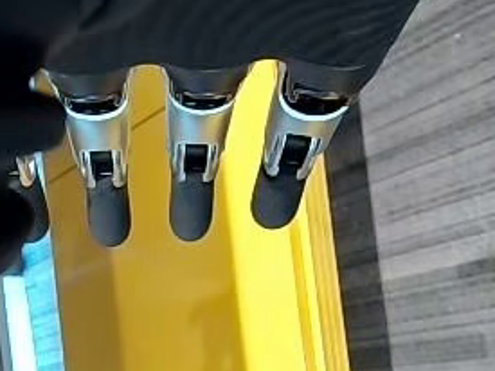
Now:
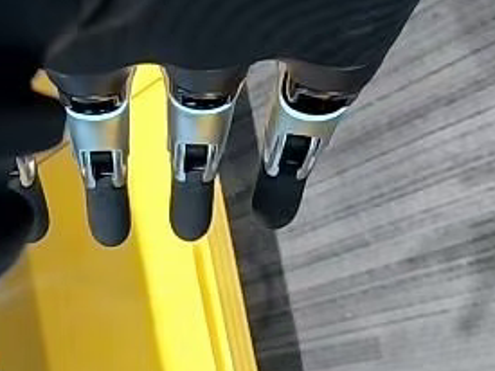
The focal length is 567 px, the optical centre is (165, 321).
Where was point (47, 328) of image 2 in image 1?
[123, 300]
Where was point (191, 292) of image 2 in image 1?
[284, 268]
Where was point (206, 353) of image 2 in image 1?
[294, 334]
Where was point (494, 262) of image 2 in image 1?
out of view
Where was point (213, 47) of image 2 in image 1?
on the gripper
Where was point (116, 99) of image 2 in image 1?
on the gripper
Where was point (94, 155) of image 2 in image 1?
on the gripper
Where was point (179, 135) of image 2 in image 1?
on the gripper
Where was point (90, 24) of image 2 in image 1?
on the gripper
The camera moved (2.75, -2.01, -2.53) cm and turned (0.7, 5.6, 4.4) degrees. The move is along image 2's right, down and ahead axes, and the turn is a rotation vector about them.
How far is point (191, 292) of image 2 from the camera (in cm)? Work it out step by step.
Match in image 1: (284, 268)
Lens distortion: small
With the camera's turn undone = (284, 268) rotated by (-0.7, -5.6, -4.4) degrees = (223, 269)
Disparity in x = 223 - 191 = 32 px
Pixels from centre = 223 - 165 = 58 px
Depth = (focal length · move right - pixels from centre · move ahead) / disparity = (567 · 2.75 - 58 · (-2.53)) / 32 = (1559.25 - (-146.74)) / 32 = 1705.99 / 32 = 53.3 cm
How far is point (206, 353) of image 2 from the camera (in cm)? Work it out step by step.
Match in image 1: (294, 334)
Lens distortion: small
With the camera's turn undone = (294, 334) rotated by (-0.7, -5.6, -4.4) degrees = (238, 333)
Disparity in x = 238 - 206 = 32 px
Pixels from centre = 238 - 165 = 73 px
Depth = (focal length · move right - pixels from centre · move ahead) / disparity = (567 · 2.75 - 73 · (-2.53)) / 32 = (1559.25 - (-184.69)) / 32 = 1743.94 / 32 = 54.5 cm
